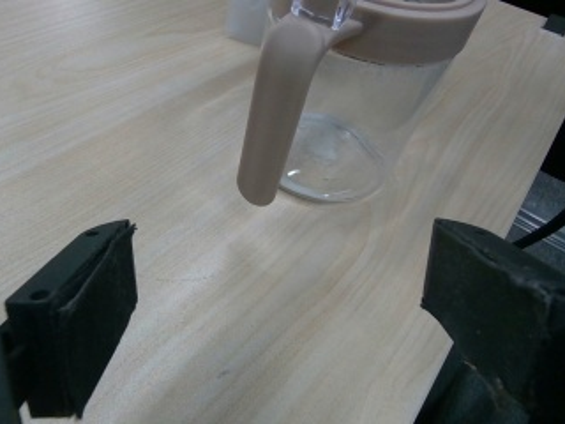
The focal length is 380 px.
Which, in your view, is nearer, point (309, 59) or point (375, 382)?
point (309, 59)

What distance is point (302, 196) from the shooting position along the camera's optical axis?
0.191 meters

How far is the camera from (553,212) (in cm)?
113.8

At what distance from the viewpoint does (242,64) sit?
0.871 ft

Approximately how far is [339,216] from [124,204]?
102mm

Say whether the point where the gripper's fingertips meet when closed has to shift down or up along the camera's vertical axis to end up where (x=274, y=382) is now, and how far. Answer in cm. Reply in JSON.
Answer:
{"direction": "down", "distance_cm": 5.2}

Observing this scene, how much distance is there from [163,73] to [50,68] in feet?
0.224

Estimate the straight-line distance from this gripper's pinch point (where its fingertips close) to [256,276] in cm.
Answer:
5.1

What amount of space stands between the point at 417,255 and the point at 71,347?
0.156 meters

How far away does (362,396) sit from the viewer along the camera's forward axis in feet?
0.451

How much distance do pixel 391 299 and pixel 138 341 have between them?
103mm

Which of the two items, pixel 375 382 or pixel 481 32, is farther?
pixel 481 32

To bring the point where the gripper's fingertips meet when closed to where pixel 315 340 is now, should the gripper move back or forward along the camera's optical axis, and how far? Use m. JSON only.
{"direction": "forward", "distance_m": 0.033}

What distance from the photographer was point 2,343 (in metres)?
0.055

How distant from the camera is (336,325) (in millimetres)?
153

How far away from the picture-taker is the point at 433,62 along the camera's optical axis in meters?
0.139

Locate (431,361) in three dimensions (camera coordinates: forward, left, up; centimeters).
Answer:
(15.1, -5.7, -5.7)

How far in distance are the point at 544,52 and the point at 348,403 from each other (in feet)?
1.243

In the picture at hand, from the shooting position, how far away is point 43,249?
0.484 ft

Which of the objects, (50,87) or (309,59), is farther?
(50,87)

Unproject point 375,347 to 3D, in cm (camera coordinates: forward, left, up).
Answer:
(15.0, -3.5, -5.2)

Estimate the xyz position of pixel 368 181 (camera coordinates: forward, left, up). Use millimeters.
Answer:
(190, -41, 15)

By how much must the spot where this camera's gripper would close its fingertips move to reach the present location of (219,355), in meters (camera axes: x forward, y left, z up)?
(0.022, 0.023, -0.044)

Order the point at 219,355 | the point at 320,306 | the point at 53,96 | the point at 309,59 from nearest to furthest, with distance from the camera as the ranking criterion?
1. the point at 309,59
2. the point at 219,355
3. the point at 320,306
4. the point at 53,96

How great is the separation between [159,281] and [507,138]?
23.7cm

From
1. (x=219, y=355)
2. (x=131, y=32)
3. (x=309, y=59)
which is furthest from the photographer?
(x=131, y=32)

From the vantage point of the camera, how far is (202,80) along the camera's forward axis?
0.801 ft
